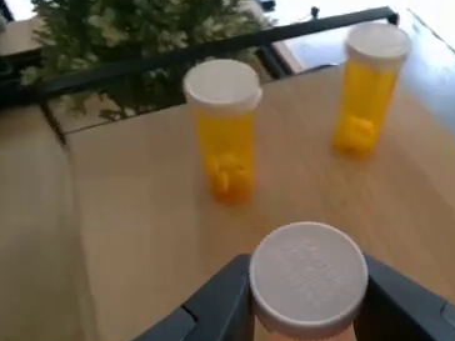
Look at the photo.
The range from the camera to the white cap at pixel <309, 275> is 0.088 m.
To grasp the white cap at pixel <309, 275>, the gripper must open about 0.026 m.
